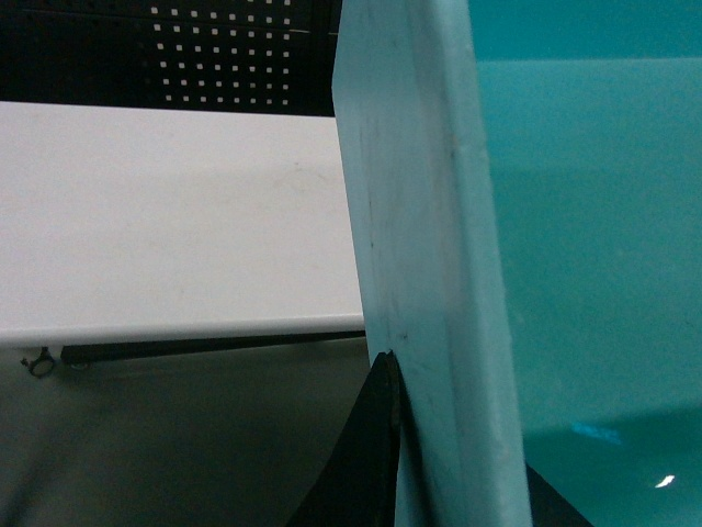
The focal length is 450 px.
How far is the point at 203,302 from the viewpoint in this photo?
394mm

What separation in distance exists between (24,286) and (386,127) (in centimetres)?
41.5

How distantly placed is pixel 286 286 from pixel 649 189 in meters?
0.308

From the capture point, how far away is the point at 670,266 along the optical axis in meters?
0.165

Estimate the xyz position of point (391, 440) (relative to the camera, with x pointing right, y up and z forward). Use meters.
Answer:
(0.005, -0.027, 0.073)

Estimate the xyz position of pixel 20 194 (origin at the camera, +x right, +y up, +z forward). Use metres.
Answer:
(-0.335, 0.078, 0.434)

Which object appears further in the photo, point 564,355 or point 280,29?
point 280,29

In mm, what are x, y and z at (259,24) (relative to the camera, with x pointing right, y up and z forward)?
(-169, 415, 733)

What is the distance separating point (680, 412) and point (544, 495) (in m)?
0.130

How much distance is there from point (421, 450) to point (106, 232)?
1.416 ft

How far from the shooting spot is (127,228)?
42.9 cm

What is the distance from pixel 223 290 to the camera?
404 mm

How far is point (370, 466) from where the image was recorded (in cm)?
6.7

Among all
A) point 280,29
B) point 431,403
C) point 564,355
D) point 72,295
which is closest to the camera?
point 431,403

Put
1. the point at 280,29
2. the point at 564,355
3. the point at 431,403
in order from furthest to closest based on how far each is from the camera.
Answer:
the point at 280,29
the point at 564,355
the point at 431,403

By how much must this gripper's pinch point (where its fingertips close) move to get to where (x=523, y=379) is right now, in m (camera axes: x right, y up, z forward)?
(0.044, -0.012, 0.044)

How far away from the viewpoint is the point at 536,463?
14.9 cm

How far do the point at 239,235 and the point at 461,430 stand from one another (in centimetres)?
40.8

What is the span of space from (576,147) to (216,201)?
1.246 ft

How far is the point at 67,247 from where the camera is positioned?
0.406m

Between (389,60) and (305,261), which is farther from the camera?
(305,261)

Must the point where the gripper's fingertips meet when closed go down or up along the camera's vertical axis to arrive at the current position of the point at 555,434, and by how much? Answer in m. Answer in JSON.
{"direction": "down", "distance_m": 0.031}

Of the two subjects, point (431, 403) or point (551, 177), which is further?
point (551, 177)

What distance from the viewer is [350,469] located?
66mm

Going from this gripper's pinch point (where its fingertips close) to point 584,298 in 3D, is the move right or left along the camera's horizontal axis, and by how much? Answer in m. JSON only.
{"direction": "right", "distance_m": 0.070}

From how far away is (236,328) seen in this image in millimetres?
388

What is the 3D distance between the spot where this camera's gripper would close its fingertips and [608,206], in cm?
11.6
